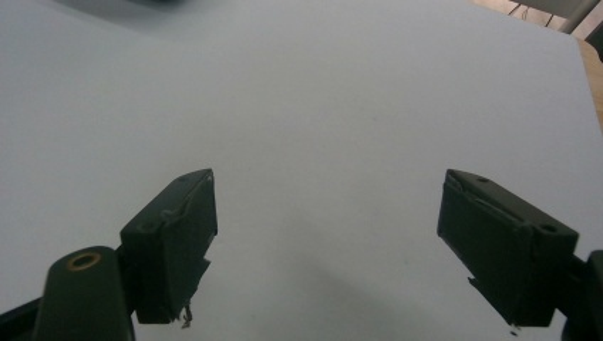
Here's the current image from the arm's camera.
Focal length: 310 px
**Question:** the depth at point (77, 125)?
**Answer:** Approximately 0.165 meters

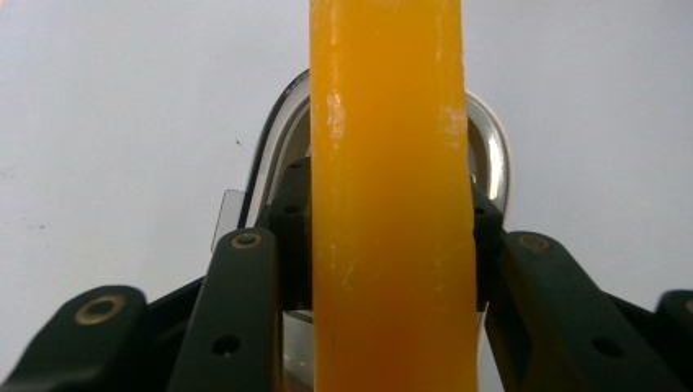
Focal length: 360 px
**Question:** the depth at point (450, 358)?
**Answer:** Approximately 0.073 meters

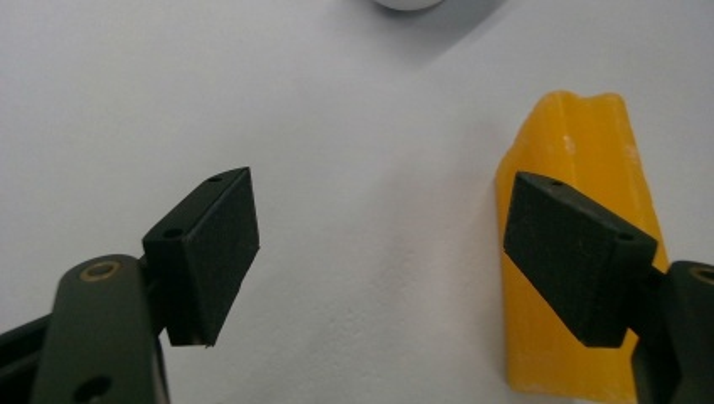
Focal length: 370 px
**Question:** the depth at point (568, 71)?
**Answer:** Approximately 0.230 meters

